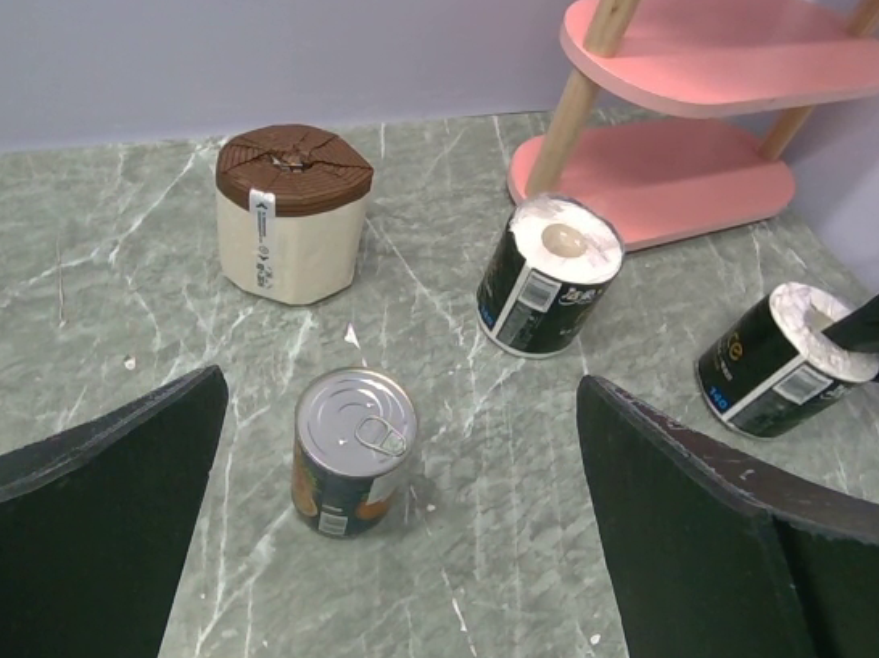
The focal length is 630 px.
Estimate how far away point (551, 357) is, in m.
0.571
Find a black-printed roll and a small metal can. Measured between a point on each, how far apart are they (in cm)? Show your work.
Black-printed roll: at (559, 253), depth ≈ 50.7 cm
Small metal can: at (354, 414), depth ≈ 38.0 cm
Difference in the image plane ≈ 18.6 cm
Depth difference = 50.7 - 38.0 = 12.7 cm
Total distance = √(difference in the image plane² + depth difference²) = √(18.6² + 12.7²) = 22.5 cm
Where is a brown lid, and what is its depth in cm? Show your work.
Location: (298, 163)
Opposite edges: (216, 170), (372, 170)
Size in the image = 372 - 216 = 156 px
True size ≈ 12.1 cm
Depth = focal length × true size / size in the image = 630 × 12.1 / 156 = 48.9 cm
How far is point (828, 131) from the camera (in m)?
0.774
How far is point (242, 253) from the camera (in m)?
0.514
